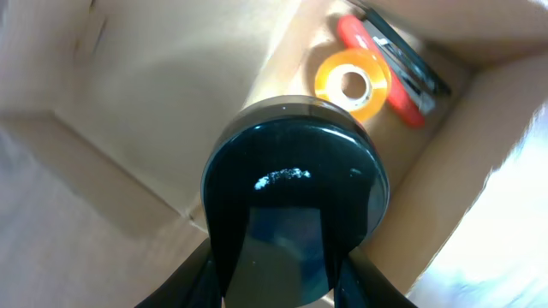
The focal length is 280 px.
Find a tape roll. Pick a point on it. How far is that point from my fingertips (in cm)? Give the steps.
Where the fingertips would meet: at (273, 252), depth ≈ 9.5 cm
Tape roll: at (356, 60), depth ≈ 20.0 cm
Ahead = object depth - fingertip depth = 20.0 - 9.5 = 10.5 cm
Right of the fingertips ≈ 5.9 cm
Down from the fingertips ≈ -10.1 cm
Total distance = sqrt(ahead^2 + right^2 + down^2) = sqrt(10.5^2 + 5.9^2 + (-10.1)^2) = 15.7 cm
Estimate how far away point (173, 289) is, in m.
0.06
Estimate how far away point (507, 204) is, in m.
0.23
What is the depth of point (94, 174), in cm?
28.4
